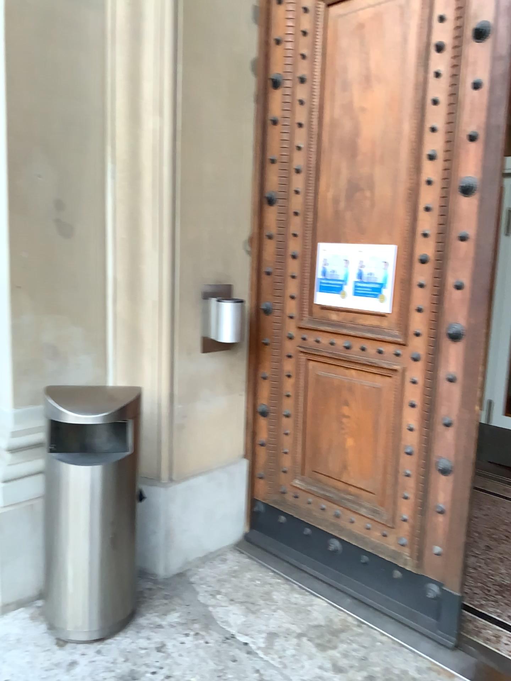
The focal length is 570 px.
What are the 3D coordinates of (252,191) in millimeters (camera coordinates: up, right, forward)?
(725, -8, 2908)

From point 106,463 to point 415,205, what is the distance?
65.5 inches

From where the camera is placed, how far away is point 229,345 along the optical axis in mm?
2920

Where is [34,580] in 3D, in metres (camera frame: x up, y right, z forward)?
(-1.13, -1.01, 2.61)

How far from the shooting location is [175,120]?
8.69ft

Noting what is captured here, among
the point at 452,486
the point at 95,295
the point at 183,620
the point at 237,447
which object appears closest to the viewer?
the point at 452,486

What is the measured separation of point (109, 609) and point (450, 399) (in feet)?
5.50

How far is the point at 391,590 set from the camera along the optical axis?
102 inches

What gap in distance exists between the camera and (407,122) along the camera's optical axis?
2389 mm

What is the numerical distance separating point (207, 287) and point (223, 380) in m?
0.51

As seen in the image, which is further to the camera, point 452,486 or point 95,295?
point 95,295

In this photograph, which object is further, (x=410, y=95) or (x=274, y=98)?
(x=274, y=98)

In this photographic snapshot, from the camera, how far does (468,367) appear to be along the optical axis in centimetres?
224

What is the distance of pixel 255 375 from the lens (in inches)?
120

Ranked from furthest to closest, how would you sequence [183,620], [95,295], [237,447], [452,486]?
[237,447], [95,295], [183,620], [452,486]

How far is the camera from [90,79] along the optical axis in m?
2.64

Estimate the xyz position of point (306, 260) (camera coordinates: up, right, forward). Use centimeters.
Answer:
(36, 26, 283)

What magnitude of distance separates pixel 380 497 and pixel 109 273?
165 cm

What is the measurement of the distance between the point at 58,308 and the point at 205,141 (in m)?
1.07

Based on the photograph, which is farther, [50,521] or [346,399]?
[346,399]

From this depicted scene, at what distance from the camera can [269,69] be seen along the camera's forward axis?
2820 mm

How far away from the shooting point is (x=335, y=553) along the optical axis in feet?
9.29

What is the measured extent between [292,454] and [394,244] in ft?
4.02
